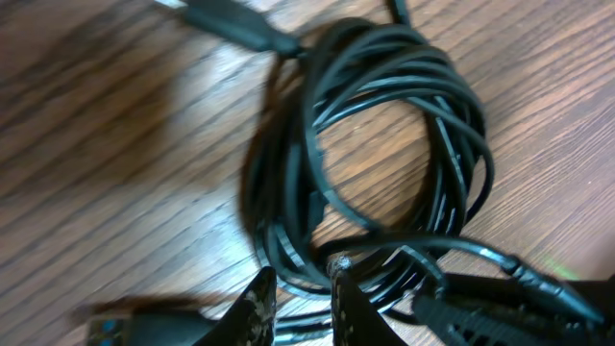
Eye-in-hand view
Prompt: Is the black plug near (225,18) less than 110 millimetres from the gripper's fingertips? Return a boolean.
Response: true

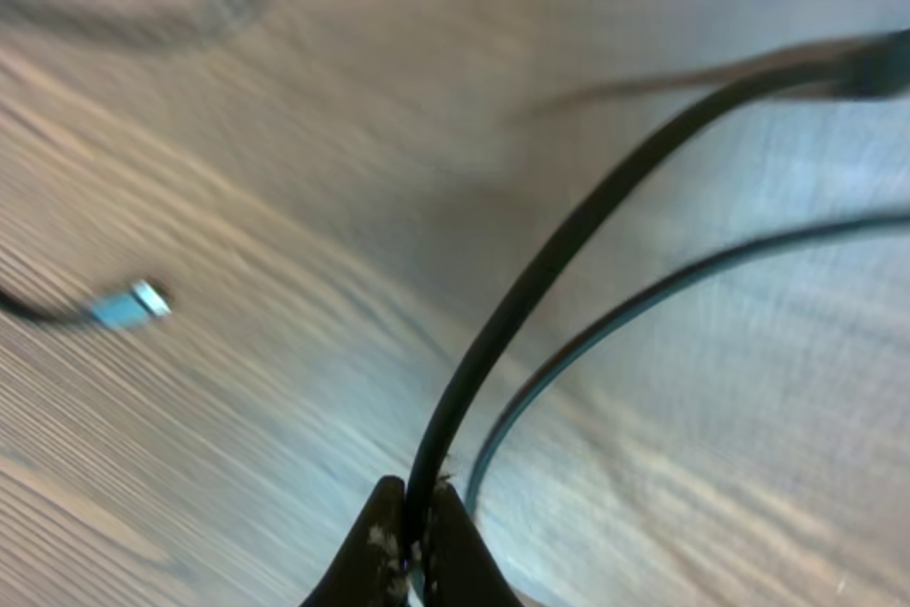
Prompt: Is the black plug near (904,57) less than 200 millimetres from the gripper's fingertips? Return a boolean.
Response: true

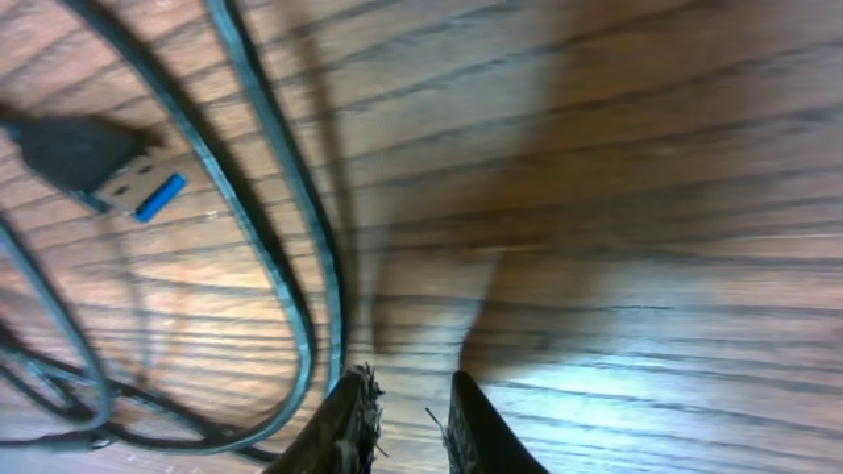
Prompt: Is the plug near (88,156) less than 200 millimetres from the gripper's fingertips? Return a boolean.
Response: true

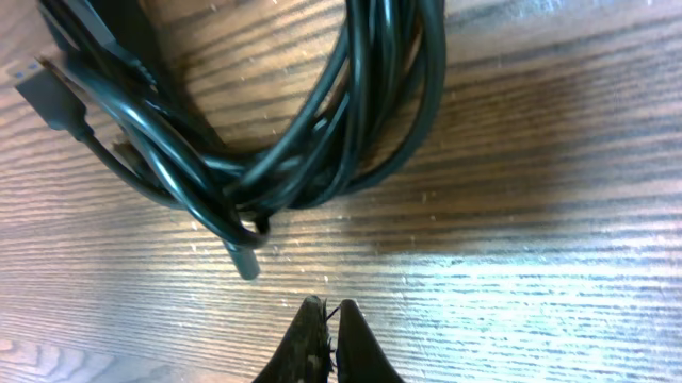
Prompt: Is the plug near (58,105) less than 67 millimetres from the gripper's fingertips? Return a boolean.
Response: false

